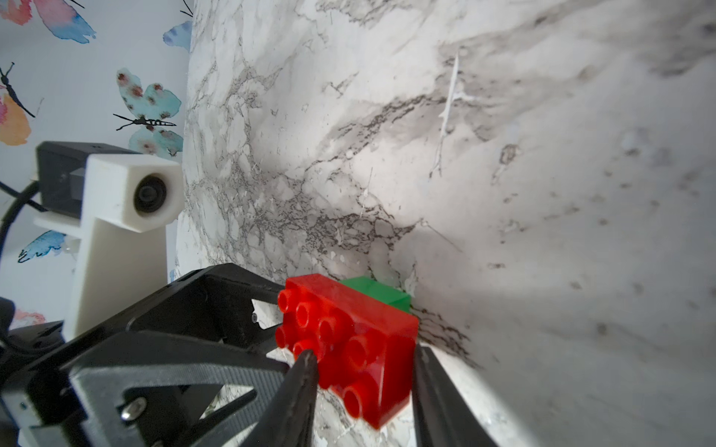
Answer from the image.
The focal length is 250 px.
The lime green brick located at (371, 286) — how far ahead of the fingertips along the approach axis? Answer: Roughly 3.4 centimeters ahead of the tips.
